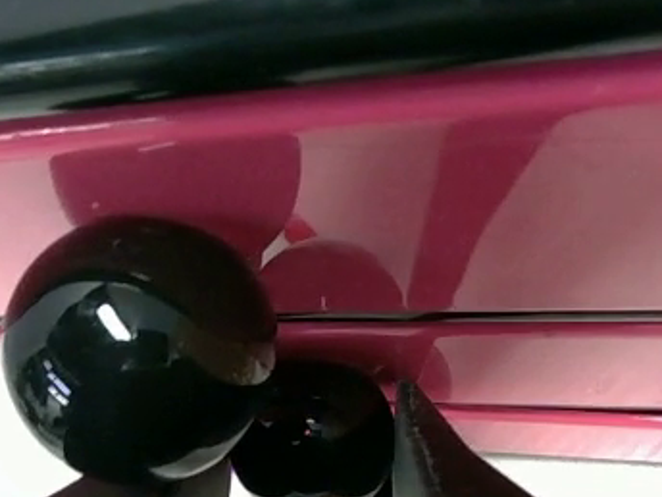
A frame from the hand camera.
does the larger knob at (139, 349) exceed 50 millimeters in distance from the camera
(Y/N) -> Y
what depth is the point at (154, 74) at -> Close to 69 millimeters.
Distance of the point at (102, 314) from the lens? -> Maybe 85 millimeters.
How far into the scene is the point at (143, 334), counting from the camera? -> About 85 millimeters.
